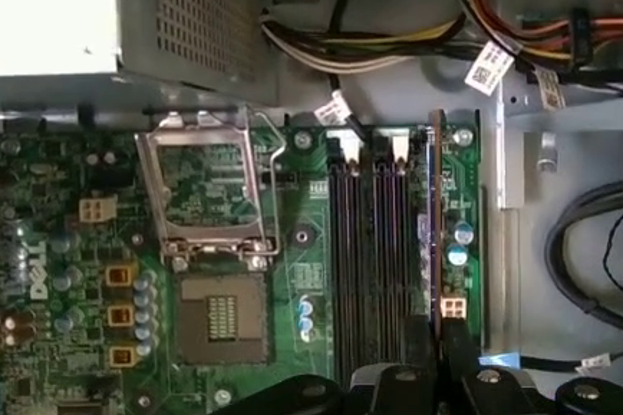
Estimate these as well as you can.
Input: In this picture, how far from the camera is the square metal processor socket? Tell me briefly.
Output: About 26 centimeters from the camera.
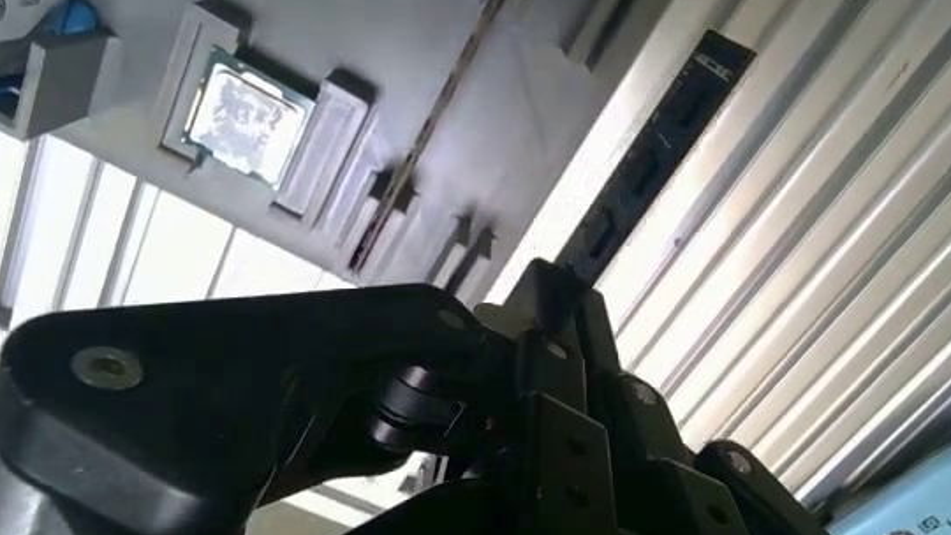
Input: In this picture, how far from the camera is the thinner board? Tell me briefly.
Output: About 25 centimeters from the camera.
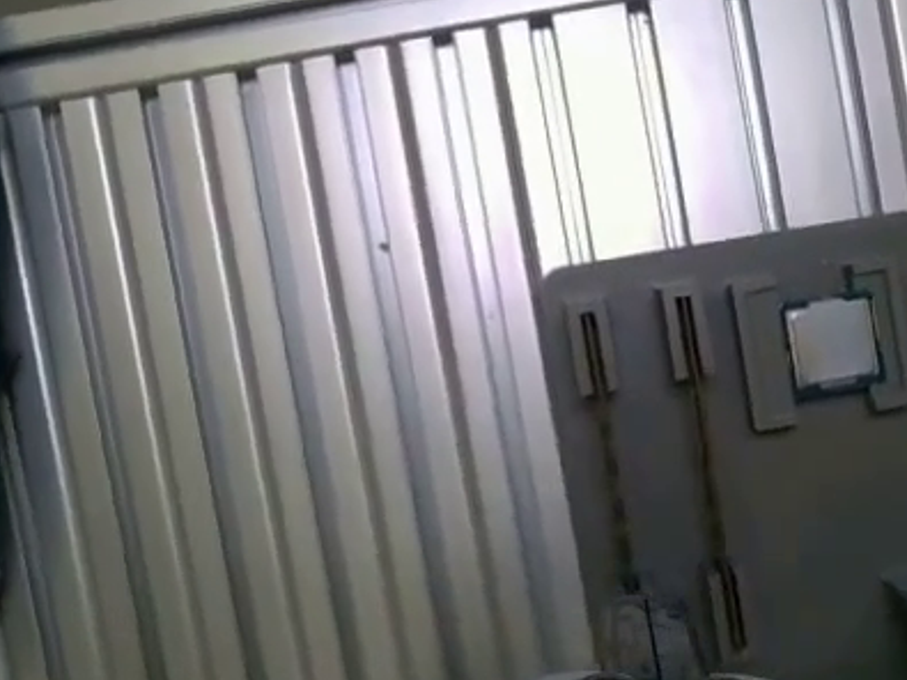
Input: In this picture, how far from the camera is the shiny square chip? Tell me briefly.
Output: About 34 centimeters from the camera.
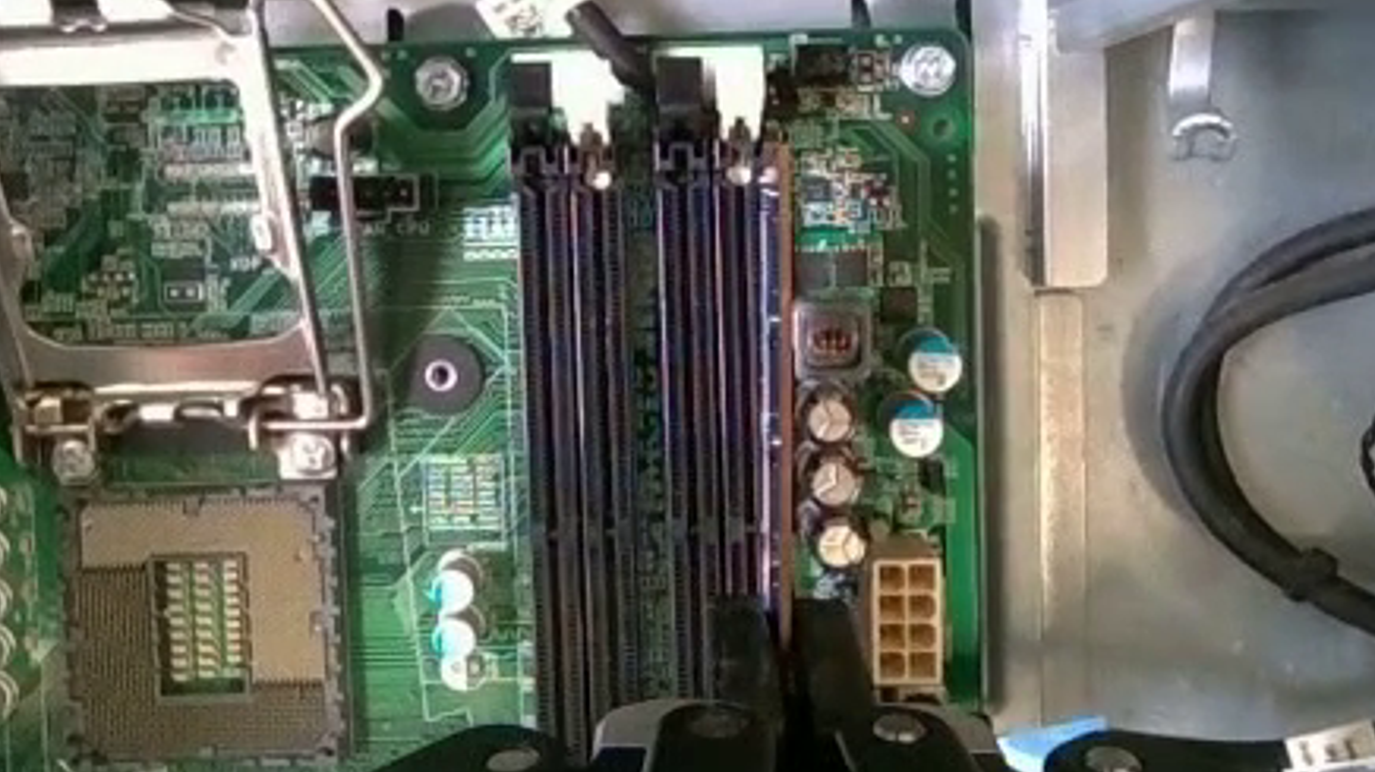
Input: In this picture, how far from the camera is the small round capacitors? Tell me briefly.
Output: About 18 centimeters from the camera.
